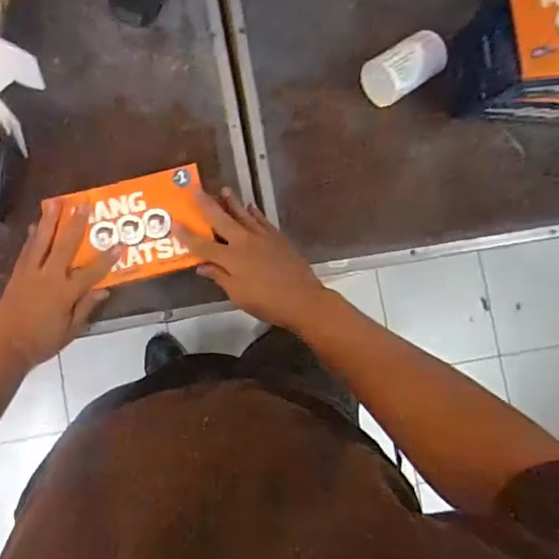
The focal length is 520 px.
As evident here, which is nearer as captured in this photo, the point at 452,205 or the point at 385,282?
the point at 452,205

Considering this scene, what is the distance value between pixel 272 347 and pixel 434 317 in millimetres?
890

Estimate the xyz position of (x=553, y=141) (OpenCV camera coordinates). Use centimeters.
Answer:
(33.0, -17.2, 71.6)

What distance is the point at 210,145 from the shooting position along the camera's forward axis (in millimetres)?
627

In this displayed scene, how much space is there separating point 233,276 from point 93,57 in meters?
0.33

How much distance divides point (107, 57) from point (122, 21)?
49mm

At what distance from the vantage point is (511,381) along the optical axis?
155.6 cm

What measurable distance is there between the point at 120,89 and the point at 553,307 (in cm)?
135.0

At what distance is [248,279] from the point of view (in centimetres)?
55.8

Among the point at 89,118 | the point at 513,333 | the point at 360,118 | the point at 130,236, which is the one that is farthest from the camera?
the point at 513,333

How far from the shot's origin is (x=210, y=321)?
1.31 meters

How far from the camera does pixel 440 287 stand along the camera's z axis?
5.249ft

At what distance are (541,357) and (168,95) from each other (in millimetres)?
1325

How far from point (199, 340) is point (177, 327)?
0.09 m

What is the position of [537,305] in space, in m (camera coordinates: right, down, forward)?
(0.668, 0.067, 1.540)

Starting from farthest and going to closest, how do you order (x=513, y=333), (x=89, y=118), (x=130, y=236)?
(x=513, y=333), (x=89, y=118), (x=130, y=236)

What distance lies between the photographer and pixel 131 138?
619mm

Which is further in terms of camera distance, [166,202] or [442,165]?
[442,165]

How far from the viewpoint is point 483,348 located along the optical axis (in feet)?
5.14

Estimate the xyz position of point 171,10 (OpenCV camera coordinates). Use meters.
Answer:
(-0.137, -0.334, 0.625)

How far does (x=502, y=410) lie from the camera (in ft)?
1.41

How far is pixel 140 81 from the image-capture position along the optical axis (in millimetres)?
614

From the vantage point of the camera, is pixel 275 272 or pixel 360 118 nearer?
pixel 275 272
